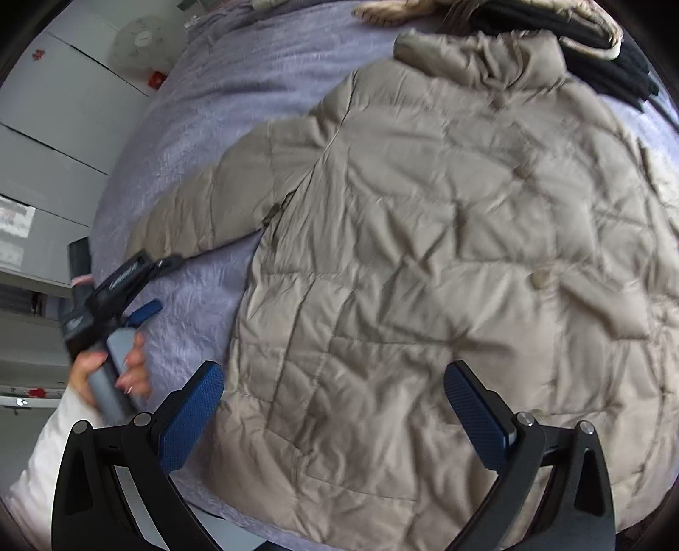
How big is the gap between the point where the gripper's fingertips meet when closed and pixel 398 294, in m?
0.087

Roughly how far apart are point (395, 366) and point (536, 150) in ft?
0.777

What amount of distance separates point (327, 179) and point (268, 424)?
0.237 meters

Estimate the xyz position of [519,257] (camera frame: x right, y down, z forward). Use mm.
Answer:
(142, -24, 162)

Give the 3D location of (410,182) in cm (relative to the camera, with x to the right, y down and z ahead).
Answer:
(6.8, -9.4, 20.8)

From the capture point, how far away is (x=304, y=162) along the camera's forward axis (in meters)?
0.248

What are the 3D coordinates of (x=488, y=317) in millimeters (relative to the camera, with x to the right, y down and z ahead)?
(109, 19, 159)

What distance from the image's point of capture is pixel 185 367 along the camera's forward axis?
0.302 metres

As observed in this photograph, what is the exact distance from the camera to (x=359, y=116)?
0.232 m

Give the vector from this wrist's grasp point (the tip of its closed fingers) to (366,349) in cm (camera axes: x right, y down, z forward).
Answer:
(2.5, 0.9, 6.7)

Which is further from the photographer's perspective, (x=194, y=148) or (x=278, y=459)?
(x=194, y=148)

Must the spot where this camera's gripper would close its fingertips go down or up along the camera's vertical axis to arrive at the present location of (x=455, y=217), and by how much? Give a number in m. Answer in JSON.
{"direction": "up", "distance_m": 0.095}

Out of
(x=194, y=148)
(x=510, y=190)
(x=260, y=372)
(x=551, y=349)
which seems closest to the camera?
(x=551, y=349)

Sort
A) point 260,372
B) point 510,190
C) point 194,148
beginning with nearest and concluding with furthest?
point 510,190 < point 260,372 < point 194,148

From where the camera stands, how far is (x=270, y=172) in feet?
0.865

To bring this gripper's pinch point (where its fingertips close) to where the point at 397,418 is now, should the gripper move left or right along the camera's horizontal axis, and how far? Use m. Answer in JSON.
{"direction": "right", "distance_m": 0.046}

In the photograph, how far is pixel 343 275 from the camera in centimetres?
21.8

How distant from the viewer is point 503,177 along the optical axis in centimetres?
17.8

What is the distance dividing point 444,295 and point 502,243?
0.065m

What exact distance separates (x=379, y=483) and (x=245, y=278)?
0.824 feet

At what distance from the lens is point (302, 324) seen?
0.221 m

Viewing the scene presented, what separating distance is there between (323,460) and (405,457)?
2.63 inches

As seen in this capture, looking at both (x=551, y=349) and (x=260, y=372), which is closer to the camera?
(x=551, y=349)

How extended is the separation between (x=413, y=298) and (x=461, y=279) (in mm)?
39

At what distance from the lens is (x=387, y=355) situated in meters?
0.188

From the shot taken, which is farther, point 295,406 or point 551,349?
point 295,406

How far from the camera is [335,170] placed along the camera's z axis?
23.4cm
